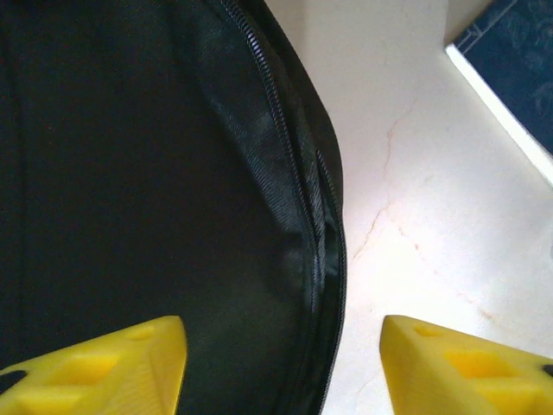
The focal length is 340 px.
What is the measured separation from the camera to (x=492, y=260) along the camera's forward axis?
0.234 m

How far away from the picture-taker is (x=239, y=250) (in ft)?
0.656

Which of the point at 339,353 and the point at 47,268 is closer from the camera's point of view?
the point at 47,268

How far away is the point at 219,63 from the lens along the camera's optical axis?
0.191 m

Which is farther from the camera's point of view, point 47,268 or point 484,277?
point 484,277

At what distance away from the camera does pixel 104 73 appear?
7.22 inches

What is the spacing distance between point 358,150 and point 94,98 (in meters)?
0.155

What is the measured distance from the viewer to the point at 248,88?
0.625 feet

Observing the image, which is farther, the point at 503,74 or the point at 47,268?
the point at 503,74

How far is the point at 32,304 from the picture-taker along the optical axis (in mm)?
181

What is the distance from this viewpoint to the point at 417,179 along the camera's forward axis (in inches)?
8.74

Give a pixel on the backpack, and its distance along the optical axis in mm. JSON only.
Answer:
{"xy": [130, 173], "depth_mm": 187}

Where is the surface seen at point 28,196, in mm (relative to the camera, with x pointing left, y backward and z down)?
(132, -179, -5)

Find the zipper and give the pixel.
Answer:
[315, 216]

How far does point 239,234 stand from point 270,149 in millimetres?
53

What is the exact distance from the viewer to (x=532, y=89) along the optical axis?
222 millimetres

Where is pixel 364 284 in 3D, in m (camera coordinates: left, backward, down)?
(-0.056, -0.219, 0.051)

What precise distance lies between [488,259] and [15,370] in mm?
259

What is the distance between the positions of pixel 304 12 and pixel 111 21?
11.1 centimetres
